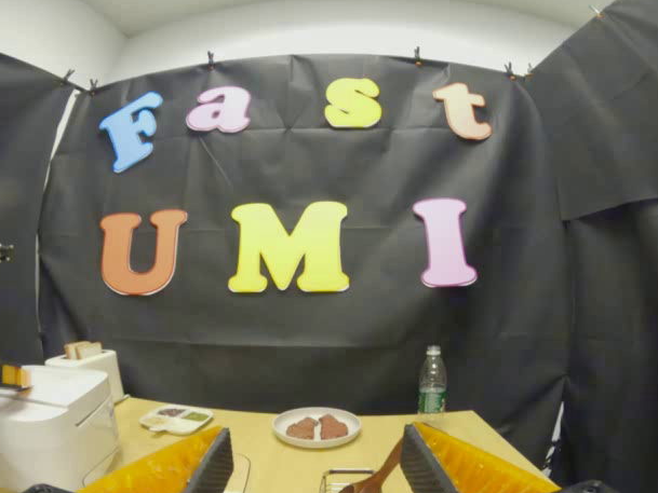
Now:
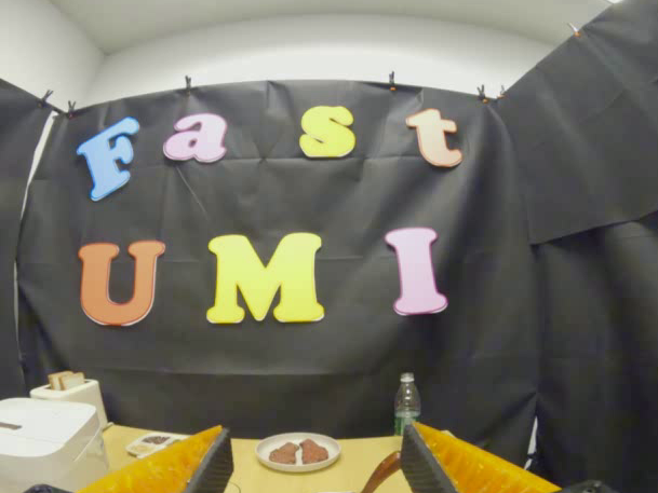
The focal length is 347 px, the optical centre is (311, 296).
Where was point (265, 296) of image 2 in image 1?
[288, 265]
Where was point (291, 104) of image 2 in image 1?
[315, 76]
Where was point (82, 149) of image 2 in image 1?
[105, 124]
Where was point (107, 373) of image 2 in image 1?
[125, 344]
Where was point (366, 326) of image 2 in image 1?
[393, 297]
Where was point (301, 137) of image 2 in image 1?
[327, 108]
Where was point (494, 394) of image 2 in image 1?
[521, 374]
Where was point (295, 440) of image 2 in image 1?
[314, 415]
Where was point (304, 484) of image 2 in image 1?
[320, 461]
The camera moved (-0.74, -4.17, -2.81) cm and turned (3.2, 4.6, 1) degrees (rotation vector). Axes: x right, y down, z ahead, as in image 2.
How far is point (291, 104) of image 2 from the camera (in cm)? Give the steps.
Match in image 1: (315, 76)
Lens distortion: too large to triangulate
Depth by eye ≈ 104.3 cm
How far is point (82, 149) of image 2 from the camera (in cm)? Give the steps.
Match in image 1: (105, 124)
Lens distortion: too large to triangulate
Depth by eye ≈ 97.0 cm
